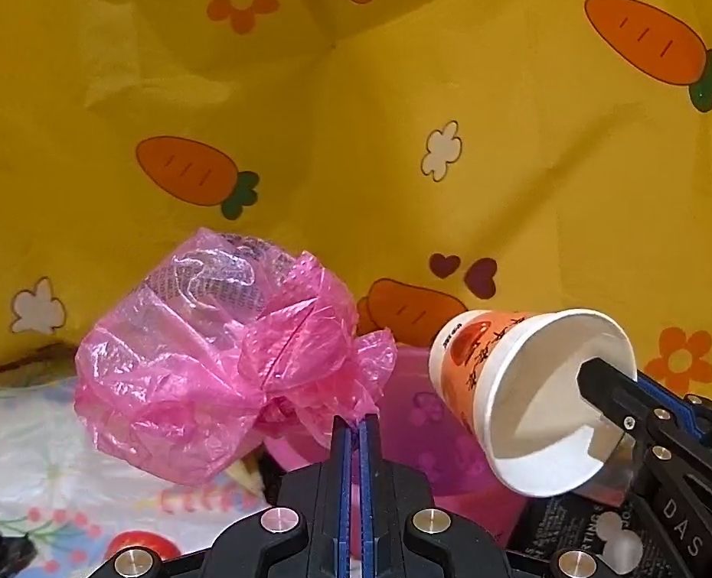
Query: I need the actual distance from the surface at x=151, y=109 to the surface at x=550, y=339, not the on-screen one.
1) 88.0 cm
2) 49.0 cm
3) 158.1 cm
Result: 2)
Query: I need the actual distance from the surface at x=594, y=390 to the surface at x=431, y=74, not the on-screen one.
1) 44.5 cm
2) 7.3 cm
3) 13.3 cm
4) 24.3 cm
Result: 1)
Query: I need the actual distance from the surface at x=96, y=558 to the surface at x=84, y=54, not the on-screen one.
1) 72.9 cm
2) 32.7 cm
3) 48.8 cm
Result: 3)
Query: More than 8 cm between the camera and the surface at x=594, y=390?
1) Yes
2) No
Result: 1)
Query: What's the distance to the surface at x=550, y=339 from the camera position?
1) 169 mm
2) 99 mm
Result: 1)
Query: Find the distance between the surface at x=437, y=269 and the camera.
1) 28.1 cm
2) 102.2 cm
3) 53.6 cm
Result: 3)
